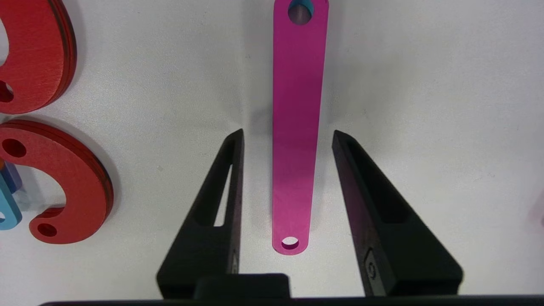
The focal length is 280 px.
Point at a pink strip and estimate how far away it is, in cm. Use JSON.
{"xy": [299, 39], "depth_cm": 10.2}
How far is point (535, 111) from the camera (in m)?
0.129
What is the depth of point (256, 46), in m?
0.115
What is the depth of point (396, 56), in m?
0.117
